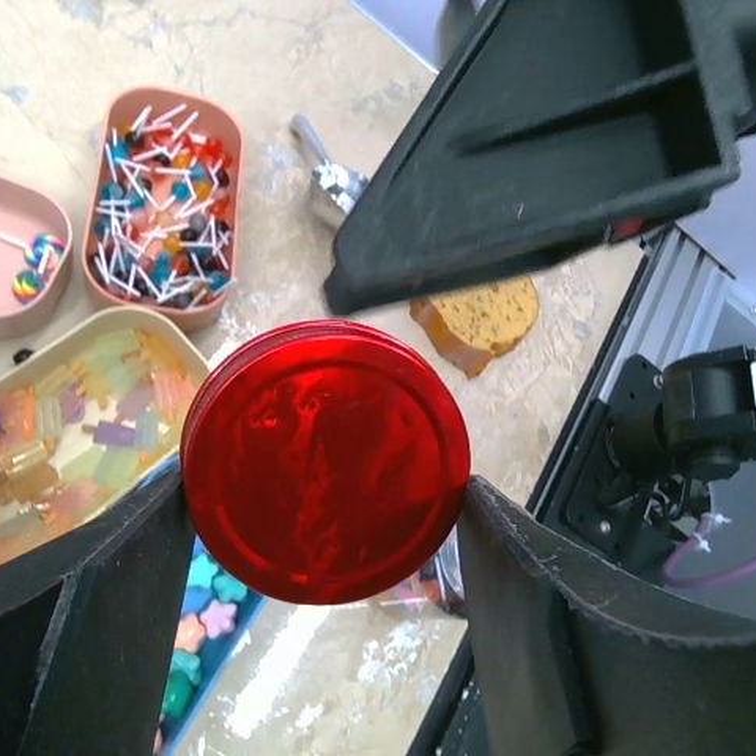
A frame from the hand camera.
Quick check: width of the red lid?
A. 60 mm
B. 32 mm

A.

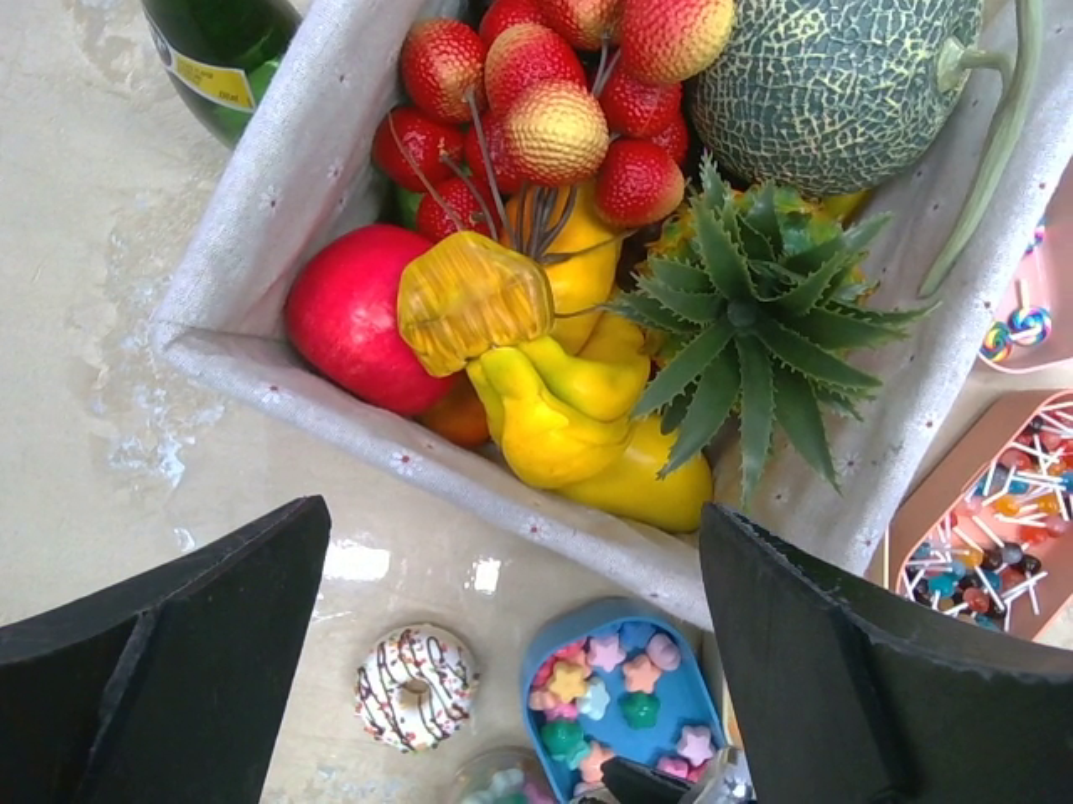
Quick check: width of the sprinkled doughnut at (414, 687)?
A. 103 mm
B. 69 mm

B.

